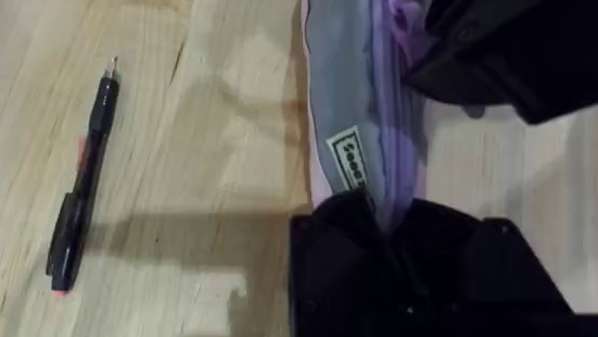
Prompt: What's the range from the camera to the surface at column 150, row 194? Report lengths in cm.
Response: 23.8 cm

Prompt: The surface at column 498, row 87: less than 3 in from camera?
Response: no

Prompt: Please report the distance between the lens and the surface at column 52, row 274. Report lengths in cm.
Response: 21.1 cm

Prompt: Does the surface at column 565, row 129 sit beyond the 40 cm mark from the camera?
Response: no

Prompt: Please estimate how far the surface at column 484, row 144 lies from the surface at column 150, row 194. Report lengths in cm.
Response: 23.0 cm

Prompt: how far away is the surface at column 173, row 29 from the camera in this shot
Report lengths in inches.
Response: 10.5 in

